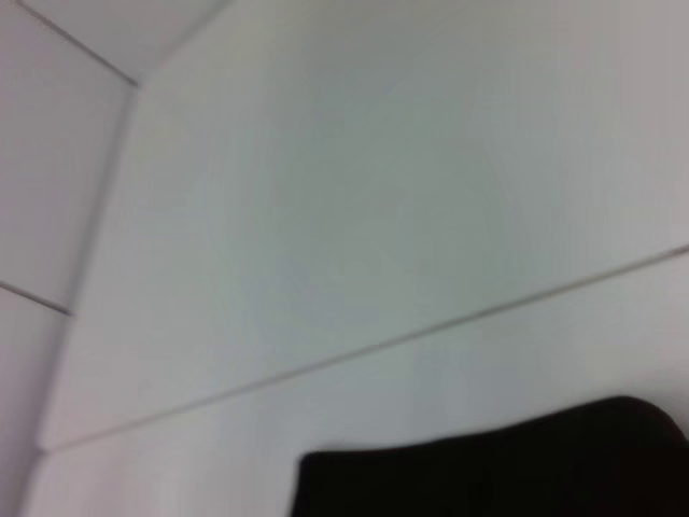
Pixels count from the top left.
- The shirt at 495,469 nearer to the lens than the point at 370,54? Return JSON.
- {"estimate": true}
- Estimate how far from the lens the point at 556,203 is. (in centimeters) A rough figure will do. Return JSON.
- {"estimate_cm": 38}
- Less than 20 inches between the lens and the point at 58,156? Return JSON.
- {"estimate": false}
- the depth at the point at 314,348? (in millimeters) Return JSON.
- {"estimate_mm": 477}
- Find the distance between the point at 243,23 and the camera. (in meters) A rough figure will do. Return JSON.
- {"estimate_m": 0.83}
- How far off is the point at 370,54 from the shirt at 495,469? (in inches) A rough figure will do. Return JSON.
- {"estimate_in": 16}
